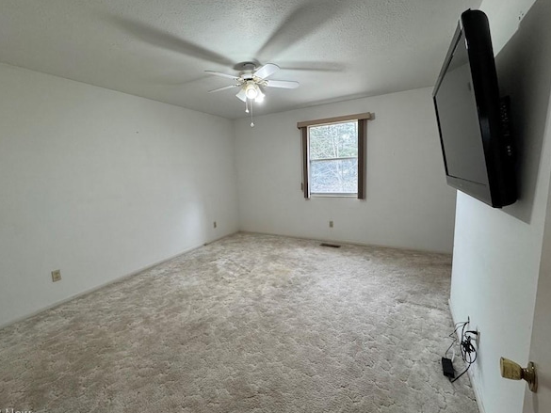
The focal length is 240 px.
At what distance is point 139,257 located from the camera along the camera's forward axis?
3.26 metres

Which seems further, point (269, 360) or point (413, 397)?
point (269, 360)

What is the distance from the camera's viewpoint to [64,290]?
2.55m

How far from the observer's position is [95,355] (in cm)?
180

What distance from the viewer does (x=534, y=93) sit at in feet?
2.61

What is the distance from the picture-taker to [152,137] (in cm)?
334

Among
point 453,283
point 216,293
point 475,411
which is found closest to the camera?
point 475,411

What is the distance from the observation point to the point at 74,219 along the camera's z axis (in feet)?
8.57

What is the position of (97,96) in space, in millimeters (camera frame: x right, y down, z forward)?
(-2019, -1252, 2726)

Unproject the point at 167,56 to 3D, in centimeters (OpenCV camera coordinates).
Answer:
(-94, -130, 207)

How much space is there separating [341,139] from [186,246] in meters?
3.04

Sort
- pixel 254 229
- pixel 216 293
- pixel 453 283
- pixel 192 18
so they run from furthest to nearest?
pixel 254 229 → pixel 216 293 → pixel 453 283 → pixel 192 18

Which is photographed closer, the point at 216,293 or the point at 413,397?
the point at 413,397

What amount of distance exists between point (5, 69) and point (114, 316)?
2.38 m

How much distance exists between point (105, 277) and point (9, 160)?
1486mm

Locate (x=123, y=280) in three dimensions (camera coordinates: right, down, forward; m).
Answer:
(-1.85, 0.91, 2.99)

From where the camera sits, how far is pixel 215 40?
6.04ft

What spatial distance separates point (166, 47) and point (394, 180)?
3.24 meters

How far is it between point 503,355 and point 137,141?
3.79 meters

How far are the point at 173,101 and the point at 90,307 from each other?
269cm

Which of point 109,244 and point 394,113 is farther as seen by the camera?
point 394,113

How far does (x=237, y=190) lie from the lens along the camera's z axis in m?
4.97

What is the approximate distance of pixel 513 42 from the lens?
38.1 inches
